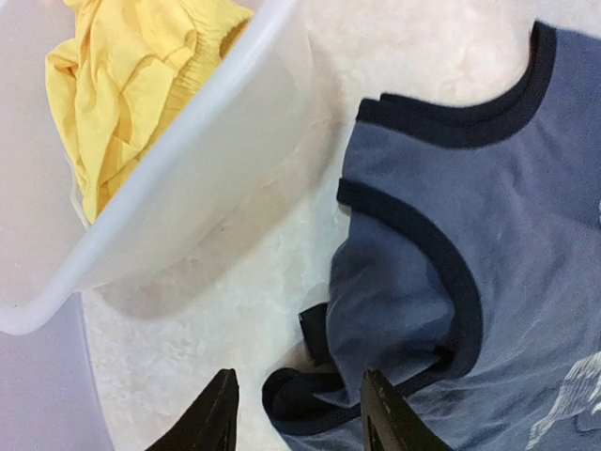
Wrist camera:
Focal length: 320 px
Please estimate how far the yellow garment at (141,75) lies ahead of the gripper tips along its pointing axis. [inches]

Something like 4.8 in.

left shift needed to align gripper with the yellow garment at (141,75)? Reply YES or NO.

YES

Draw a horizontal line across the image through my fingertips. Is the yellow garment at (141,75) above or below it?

The yellow garment at (141,75) appears above the fingertips in the image.

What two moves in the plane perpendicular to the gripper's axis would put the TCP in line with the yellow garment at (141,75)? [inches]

Move the gripper 3.7 in to the left and 3.8 in up.

